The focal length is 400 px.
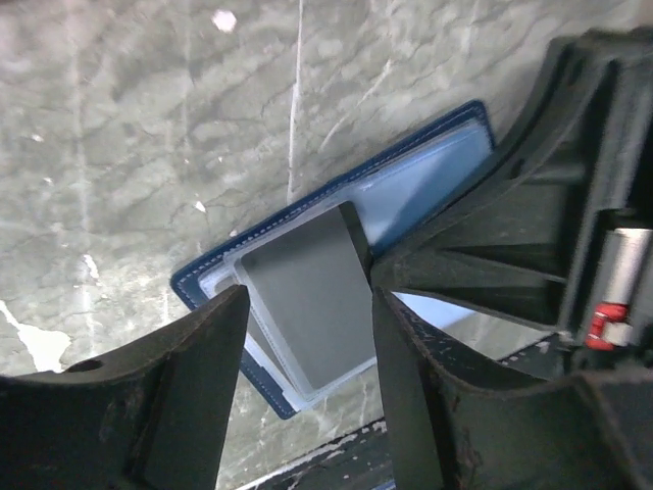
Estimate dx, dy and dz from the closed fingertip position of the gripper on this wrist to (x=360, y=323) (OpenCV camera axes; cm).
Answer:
(1.6, 1.9, 5.0)

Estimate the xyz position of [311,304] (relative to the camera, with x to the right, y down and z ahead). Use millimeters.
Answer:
(-6, 27, 187)

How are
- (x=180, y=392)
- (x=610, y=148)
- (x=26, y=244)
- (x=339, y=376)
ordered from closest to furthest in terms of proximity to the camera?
(x=180, y=392) → (x=610, y=148) → (x=26, y=244) → (x=339, y=376)

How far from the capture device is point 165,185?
15.4 centimetres

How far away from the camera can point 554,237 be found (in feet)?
0.473

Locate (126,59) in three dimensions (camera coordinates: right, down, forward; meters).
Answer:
(-0.068, -0.064, 0.135)

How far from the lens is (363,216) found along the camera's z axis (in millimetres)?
179

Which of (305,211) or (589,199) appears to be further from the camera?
(305,211)

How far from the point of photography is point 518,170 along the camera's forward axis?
0.436 feet

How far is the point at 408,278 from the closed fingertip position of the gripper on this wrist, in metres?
0.045

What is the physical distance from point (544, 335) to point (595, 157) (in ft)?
0.548

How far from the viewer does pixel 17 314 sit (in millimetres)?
155

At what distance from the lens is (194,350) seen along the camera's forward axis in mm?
104

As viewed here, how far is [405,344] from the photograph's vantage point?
106mm

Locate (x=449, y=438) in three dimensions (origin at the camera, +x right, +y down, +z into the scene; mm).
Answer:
(24, 36, 75)

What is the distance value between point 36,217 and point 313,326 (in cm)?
12.1

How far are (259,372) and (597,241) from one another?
0.151m

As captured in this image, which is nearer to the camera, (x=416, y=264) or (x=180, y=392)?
(x=180, y=392)

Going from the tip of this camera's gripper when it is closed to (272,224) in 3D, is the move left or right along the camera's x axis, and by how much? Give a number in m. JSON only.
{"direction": "left", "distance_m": 0.024}

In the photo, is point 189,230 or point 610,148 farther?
point 189,230

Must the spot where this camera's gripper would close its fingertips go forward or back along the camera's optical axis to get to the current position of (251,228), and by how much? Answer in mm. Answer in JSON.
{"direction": "forward", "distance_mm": 22}

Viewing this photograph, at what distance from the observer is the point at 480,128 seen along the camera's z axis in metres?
0.187

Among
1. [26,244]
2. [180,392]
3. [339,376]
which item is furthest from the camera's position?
[339,376]

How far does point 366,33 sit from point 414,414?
0.454 feet

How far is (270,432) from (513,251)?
160mm

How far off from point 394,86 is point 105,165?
0.387 ft

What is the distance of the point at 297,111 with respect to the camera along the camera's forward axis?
15.9 cm
